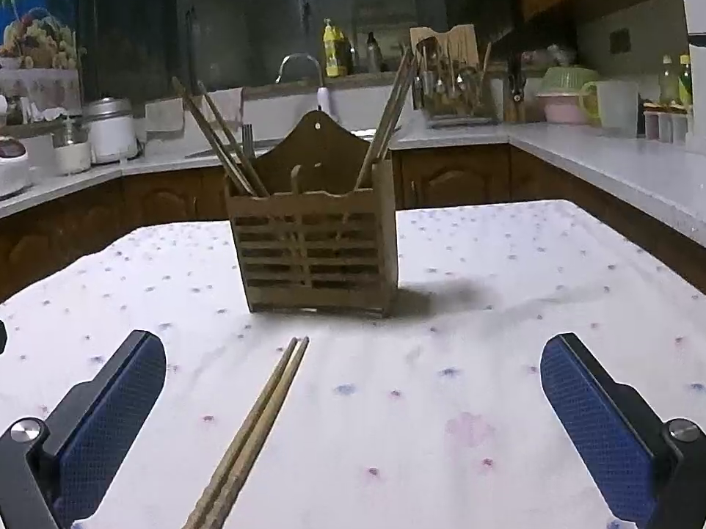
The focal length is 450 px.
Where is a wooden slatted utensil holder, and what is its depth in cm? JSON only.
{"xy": [318, 244], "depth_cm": 40.0}
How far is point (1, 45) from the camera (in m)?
1.571
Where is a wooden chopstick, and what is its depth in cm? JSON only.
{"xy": [212, 489], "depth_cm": 20.0}
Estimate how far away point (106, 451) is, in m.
0.073
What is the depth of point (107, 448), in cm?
7.4
